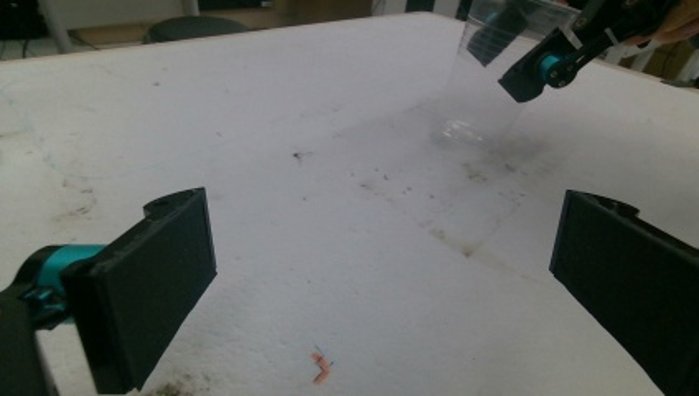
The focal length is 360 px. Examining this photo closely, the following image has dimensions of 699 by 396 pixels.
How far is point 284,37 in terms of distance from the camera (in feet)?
1.429

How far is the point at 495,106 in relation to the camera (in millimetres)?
245

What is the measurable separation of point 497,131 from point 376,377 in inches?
8.02

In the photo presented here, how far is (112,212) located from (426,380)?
0.162 metres

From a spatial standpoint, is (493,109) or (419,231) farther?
(493,109)

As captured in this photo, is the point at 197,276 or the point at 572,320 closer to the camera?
the point at 197,276

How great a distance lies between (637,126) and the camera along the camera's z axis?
341mm

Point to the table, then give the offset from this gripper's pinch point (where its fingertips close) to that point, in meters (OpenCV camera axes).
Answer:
[272, 124], offset (-0.066, -0.061, 0.147)

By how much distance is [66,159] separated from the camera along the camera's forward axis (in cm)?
20.3

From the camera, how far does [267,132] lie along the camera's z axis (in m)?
0.251

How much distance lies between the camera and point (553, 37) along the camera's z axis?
19.4 centimetres

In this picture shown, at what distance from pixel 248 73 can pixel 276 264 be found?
0.766 feet

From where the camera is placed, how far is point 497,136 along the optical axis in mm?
271

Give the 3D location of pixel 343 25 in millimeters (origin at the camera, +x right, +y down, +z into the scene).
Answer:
(-9, -251, 519)

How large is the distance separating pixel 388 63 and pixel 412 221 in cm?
26.4

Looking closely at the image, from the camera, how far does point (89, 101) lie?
258mm

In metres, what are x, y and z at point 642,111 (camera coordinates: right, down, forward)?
(0.310, -0.092, 0.376)

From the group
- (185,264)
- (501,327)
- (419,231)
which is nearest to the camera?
(185,264)
